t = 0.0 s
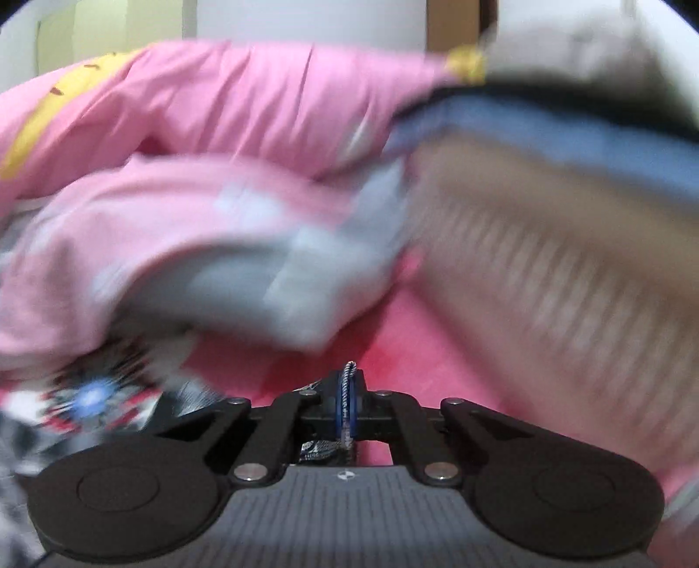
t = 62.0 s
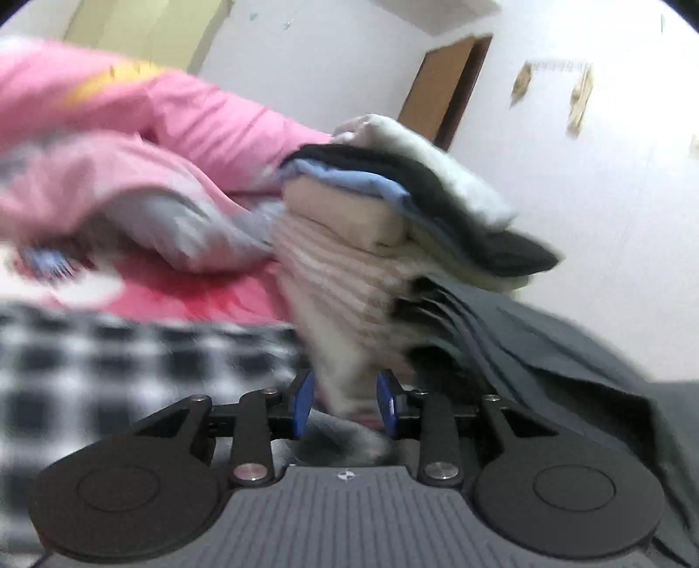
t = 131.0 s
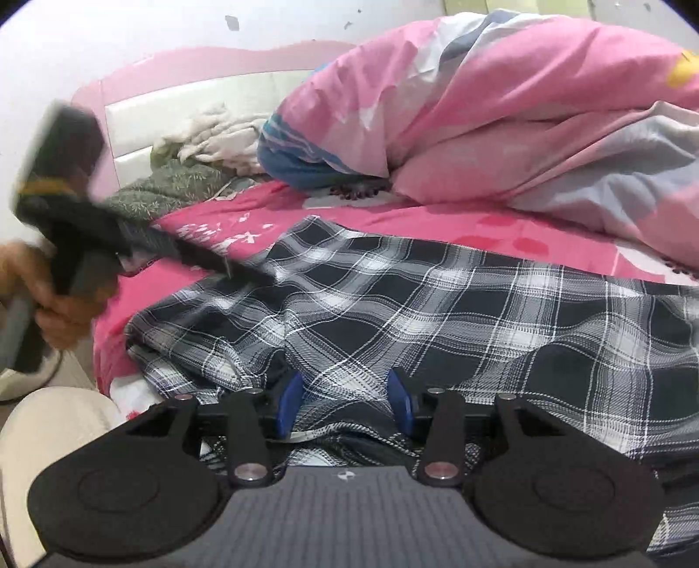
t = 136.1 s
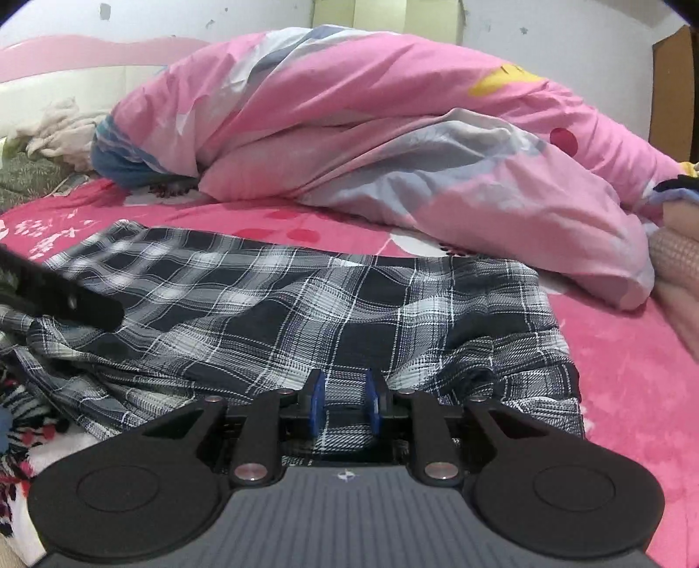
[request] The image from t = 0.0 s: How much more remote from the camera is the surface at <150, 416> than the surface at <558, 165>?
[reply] Estimated 6.3 centimeters.
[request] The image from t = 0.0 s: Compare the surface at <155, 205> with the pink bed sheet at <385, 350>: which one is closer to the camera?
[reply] The surface at <155, 205> is closest.
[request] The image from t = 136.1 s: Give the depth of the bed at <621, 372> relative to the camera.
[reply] 20.3 centimeters or so.
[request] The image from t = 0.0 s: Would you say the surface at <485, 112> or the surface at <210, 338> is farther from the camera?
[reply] The farther one is the surface at <210, 338>.
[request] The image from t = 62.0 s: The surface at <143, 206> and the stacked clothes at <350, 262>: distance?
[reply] 24.8 centimeters
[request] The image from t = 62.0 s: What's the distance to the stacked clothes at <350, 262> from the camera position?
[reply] I'd say 25.4 centimeters.
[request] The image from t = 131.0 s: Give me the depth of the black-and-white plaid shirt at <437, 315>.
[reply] 19.7 centimeters, roughly.
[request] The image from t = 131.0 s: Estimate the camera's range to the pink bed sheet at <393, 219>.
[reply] I'd say 43.2 centimeters.
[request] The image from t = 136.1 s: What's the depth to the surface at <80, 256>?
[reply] Around 26.4 centimeters.
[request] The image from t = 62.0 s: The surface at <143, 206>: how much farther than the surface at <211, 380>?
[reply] Depth difference is 6.6 centimeters.
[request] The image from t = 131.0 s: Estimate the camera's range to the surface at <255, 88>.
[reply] Roughly 99.5 centimeters from the viewpoint.
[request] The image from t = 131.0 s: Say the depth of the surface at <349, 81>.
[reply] Looks like 40.9 centimeters.
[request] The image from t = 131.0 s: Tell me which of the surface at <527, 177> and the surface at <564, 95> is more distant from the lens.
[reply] The surface at <527, 177>.
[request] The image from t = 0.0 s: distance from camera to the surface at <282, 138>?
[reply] I'd estimate 27.9 centimeters.
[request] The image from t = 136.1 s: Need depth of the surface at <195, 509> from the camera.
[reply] It's about 4.3 centimeters away.
